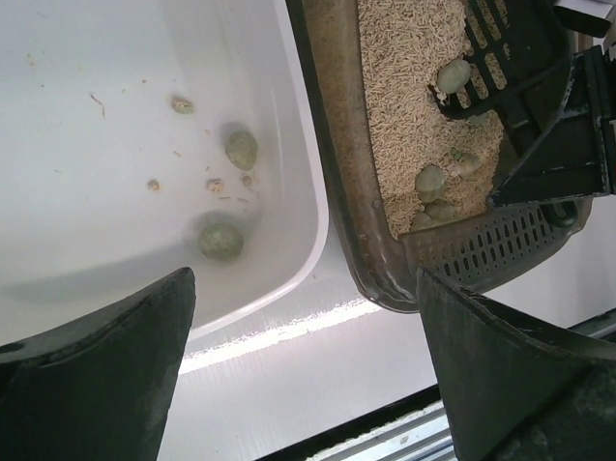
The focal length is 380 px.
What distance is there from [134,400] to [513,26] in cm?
40.7

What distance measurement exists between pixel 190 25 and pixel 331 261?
9.25 inches

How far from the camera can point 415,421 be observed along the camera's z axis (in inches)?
16.61

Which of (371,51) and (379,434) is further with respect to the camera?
(379,434)

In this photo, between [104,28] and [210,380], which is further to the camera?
[210,380]

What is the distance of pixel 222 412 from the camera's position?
34.9cm

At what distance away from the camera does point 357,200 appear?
0.286 meters

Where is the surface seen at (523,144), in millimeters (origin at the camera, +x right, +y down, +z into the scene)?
(210, -84, 361)

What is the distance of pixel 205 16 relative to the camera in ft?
0.984

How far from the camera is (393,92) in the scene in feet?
1.082

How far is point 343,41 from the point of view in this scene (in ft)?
0.821

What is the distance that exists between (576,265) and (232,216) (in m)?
0.437

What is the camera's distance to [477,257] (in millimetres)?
330

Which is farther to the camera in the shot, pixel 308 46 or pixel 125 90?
pixel 125 90

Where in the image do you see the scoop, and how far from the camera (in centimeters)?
(515, 56), 34.3 centimeters

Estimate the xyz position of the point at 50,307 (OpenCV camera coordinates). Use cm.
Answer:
(-20.0, 6.0, 29.1)

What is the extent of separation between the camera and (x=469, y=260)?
1.074 feet

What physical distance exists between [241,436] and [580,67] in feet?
1.346
